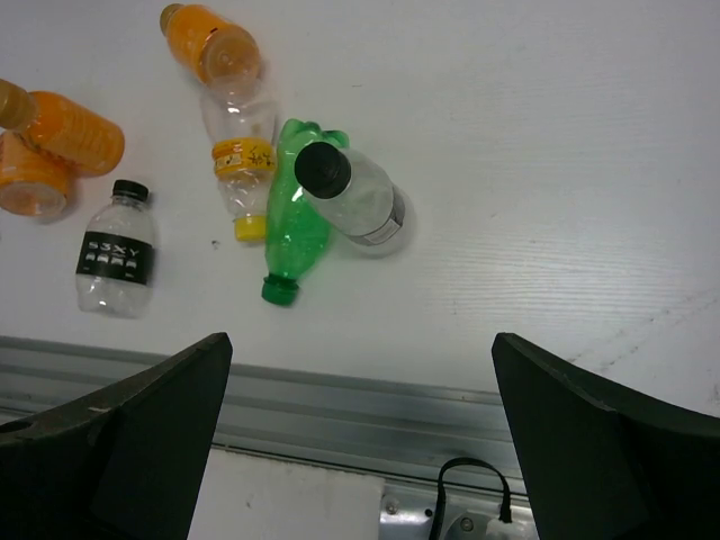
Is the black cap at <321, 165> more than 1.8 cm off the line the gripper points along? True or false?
True
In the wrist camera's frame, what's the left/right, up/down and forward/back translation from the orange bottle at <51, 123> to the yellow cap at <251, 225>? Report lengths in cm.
19.2 cm to the right, 9.8 cm down, 1.6 cm back
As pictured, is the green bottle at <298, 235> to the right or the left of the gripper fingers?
Left
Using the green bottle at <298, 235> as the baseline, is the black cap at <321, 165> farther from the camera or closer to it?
Closer
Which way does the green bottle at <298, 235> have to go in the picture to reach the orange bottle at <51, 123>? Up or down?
Up
